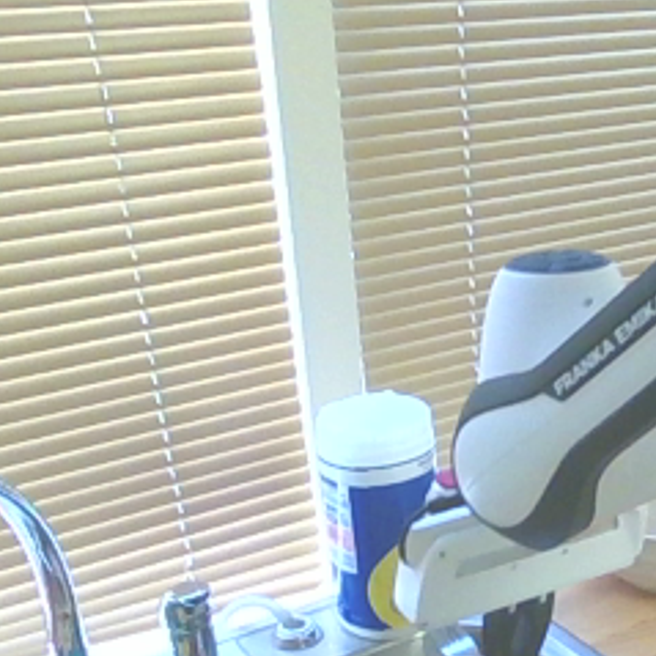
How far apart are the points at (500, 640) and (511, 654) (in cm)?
1.5
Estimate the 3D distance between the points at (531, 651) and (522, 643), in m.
0.014
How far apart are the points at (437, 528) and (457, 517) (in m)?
0.016
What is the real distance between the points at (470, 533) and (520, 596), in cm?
8.2
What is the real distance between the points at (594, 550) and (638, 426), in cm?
29.0
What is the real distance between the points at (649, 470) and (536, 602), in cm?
22.9
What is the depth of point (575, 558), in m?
0.799
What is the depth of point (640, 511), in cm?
80.3
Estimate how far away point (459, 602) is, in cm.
75.8
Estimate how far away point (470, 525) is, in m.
0.739
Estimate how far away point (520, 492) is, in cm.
57.9
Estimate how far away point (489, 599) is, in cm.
77.3
